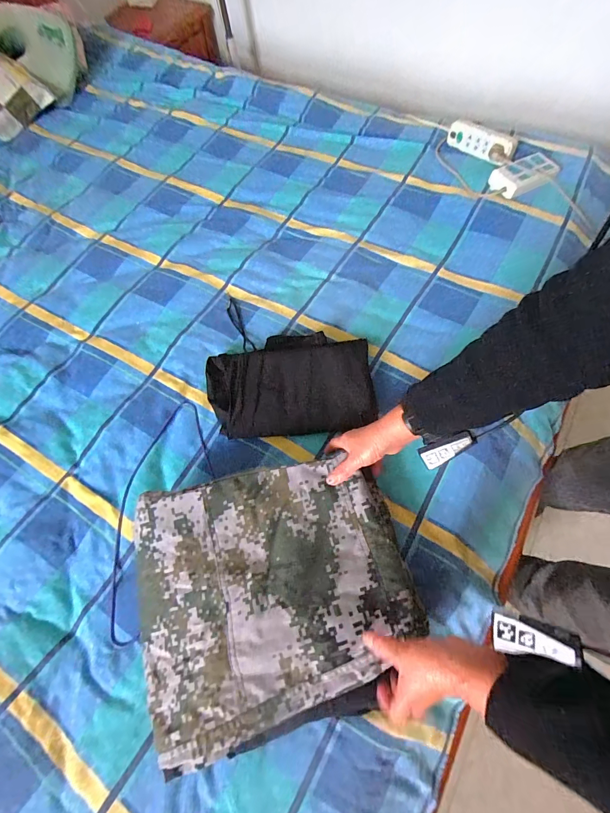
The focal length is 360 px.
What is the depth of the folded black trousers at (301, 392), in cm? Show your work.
Edge pixels: (206, 391), (372, 381)
True size ≈ 30.7 cm
Size in the image = sqrt((372 - 206)^2 + (391 - 381)^2) = 166 px
Distance from the camera = focal length * true size / size in the image = 360 * 30.7 / 166 = 66.6 cm
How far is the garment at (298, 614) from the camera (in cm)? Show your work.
Edge pixels: (144, 667), (424, 609)
True size ≈ 37.6 cm
Size in the image = sqrt((424 - 144)^2 + (667 - 609)^2) = 286 px
Distance from the camera = focal length * true size / size in the image = 360 * 37.6 / 286 = 47.3 cm
